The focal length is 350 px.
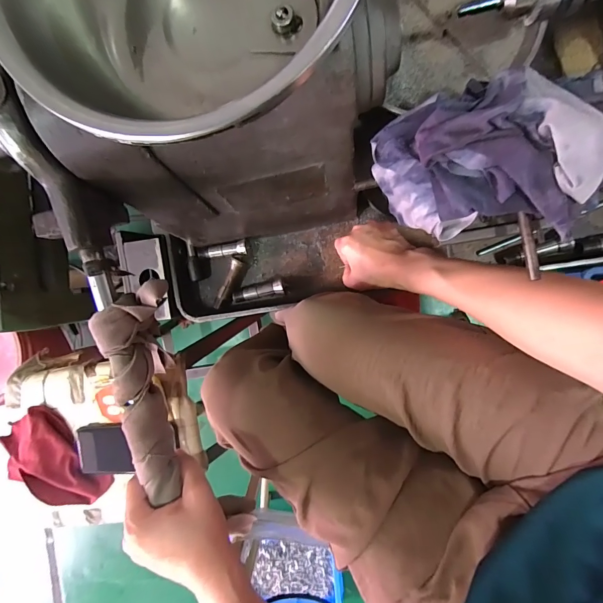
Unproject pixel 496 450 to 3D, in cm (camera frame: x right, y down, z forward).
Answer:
(17.5, 13.4, 31.4)

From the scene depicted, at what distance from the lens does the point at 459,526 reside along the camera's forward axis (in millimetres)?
318

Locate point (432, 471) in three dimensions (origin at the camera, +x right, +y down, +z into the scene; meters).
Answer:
(0.134, 0.173, 0.358)

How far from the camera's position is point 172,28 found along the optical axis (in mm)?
202

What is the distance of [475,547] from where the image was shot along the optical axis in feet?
1.006

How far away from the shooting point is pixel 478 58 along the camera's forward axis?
0.280 metres

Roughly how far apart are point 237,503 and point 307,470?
0.083m

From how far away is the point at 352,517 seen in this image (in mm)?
329

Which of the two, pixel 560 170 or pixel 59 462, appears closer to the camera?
pixel 560 170

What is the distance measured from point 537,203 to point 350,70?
14.7cm

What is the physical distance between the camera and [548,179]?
0.723 feet

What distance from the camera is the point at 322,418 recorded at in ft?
1.160

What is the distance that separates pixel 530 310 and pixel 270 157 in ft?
0.757

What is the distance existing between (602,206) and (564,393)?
0.276 meters

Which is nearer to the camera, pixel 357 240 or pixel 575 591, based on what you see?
pixel 575 591

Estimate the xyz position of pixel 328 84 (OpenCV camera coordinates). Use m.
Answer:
(0.017, -0.134, 0.216)

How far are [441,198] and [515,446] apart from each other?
22.6cm

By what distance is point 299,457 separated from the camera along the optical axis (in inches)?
13.21

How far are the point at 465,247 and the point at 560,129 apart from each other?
0.835 feet

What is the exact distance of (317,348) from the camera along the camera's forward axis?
1.135 ft

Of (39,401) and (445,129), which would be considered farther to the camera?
(39,401)

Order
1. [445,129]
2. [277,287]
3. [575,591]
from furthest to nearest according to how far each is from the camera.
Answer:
[277,287] → [575,591] → [445,129]

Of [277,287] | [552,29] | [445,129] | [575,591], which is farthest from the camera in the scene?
[277,287]
